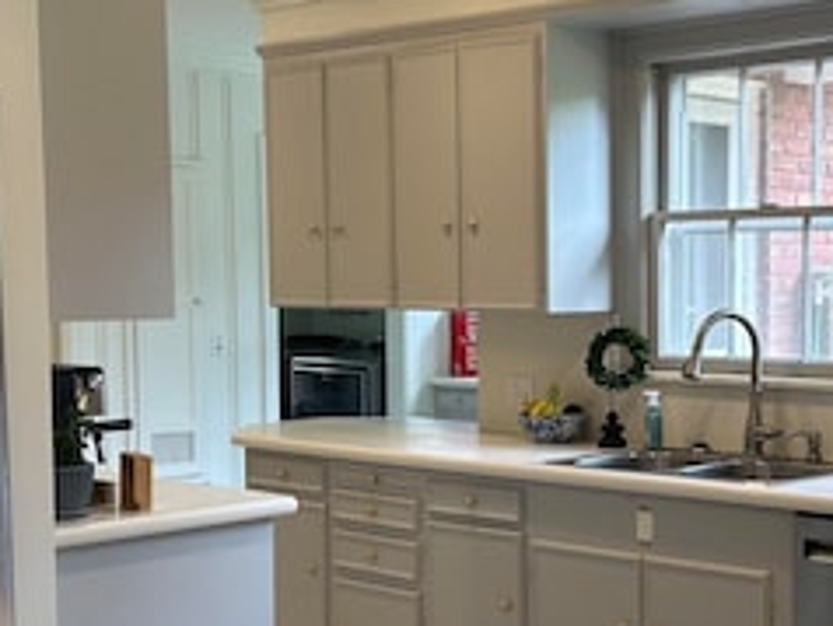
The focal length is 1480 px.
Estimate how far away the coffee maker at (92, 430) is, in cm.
326.8
